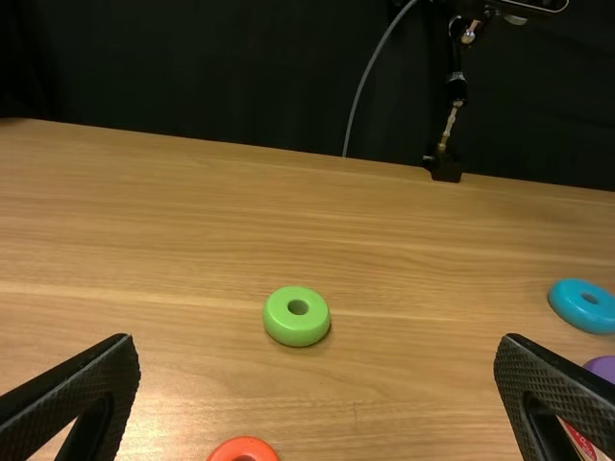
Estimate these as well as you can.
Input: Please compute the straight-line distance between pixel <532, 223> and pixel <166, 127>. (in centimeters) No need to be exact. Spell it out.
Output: fifty-nine centimetres
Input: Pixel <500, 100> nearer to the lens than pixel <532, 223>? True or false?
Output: false
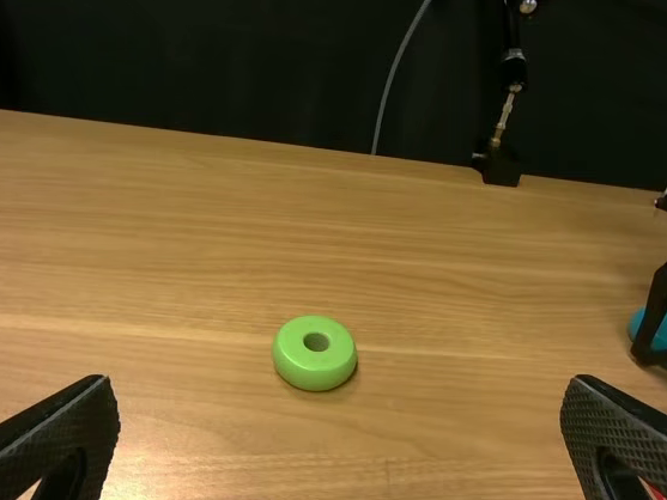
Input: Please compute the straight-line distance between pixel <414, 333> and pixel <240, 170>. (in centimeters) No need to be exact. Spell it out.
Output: twenty-eight centimetres
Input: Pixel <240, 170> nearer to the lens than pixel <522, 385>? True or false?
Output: false
